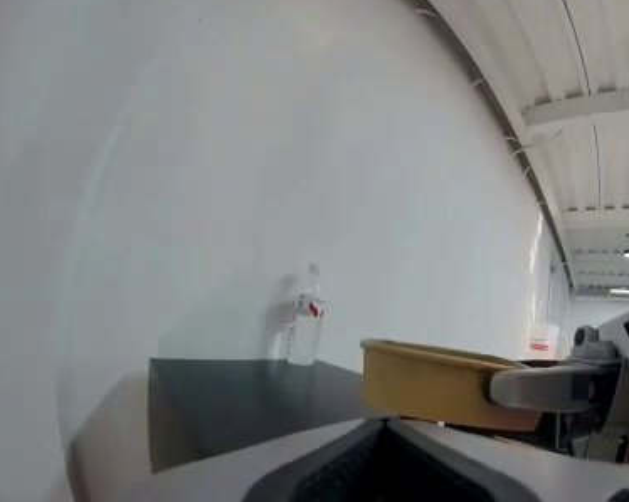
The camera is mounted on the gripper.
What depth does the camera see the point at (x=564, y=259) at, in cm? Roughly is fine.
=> 297 cm
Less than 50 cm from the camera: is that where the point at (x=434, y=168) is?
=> No
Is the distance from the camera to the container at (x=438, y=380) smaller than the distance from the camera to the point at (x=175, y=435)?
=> Yes
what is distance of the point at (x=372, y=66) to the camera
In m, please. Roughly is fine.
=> 0.83 m
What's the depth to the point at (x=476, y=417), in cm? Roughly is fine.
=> 13 cm
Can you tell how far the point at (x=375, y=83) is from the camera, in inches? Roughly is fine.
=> 33 in
